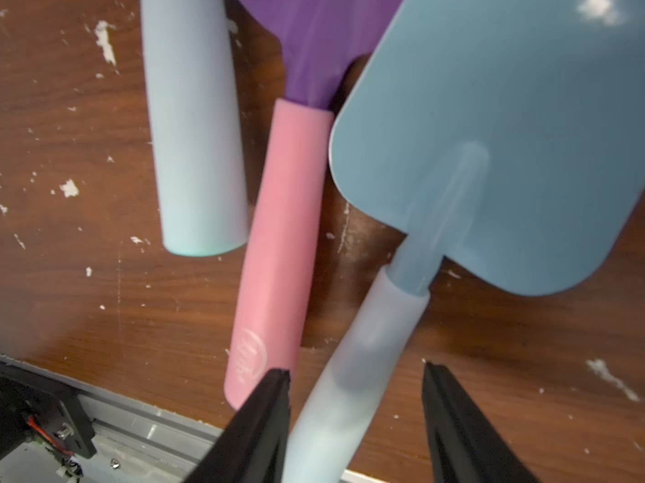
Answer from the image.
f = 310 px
Quick one: is the square-bladed light-blue shovel at (533, 102) leftward of the tool tip? (Y/N)
N

Quick one: is the loose purple shovel at (287, 229) leftward of the tool tip? (Y/N)
Y

how far do I still have to push forward to be even with the loose purple shovel at (287, 229)
approx. 0.9 in

Am I supposed to move up or down in my camera frame to point at the square-bladed light-blue shovel at (533, 102)?
up

